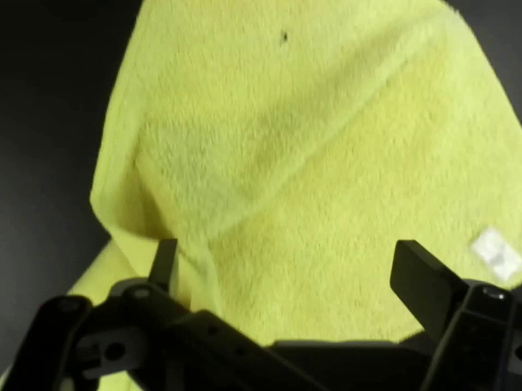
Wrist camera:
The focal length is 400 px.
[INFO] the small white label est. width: 0.7 inches
